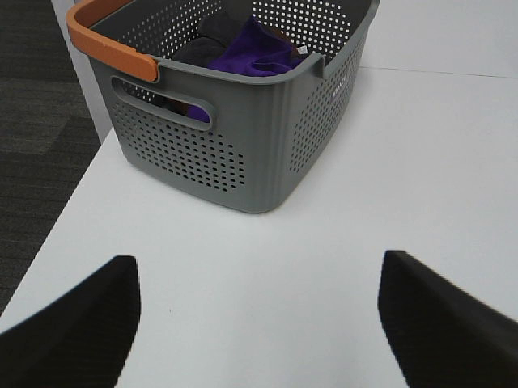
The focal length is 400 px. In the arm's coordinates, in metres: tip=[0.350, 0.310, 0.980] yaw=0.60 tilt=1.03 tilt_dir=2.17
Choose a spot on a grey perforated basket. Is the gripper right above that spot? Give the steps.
Grey perforated basket: pixel (243, 153)
Spot straight below the gripper: below the image
Error right in the image ≈ -0.009 m
Error up in the image ≈ 0.210 m
Image right, in the arm's axes = (cos(yaw), sin(yaw)) = (cos(0.60), sin(0.60)) = (0.825, 0.565)
Image up, in the arm's axes = (-sin(yaw), cos(yaw)) = (-0.565, 0.825)
Move = error right × image right + error up × image up = -0.009 × (0.825, 0.565) + 0.210 × (-0.565, 0.825) = (-0.126, 0.168) m
New position = tip + move = (0.350, 0.310) + (-0.126, 0.168) = (0.224, 0.478) m
Length of the move = √((-0.126)² + 0.168²) = 0.210 m
Lined up (within 0.02 m)? 0.210 ≥ 0.02, so no
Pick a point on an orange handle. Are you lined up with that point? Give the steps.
Orange handle: pixel (113, 53)
Spot straight below the gripper: below the image
Error right in the image ≈ -0.124 m
Error up in the image ≈ 0.256 m
Image right, in the arm's axes = (cos(yaw), sin(yaw)) = (cos(0.60), sin(0.60)) = (0.825, 0.565)
Image up, in the arm's axes = (-sin(yaw), cos(yaw)) = (-0.565, 0.825)
Move = error right × image right + error up × image up = -0.124 × (0.825, 0.565) + 0.256 × (-0.565, 0.825) = (-0.247, 0.141) m
New position = tip + move = (0.350, 0.310) + (-0.247, 0.141) = (0.103, 0.451) m
Length of the move = √((-0.247)² + 0.141²) = 0.284 m
Lined up (within 0.02 m)? 0.284 ≥ 0.02, so no
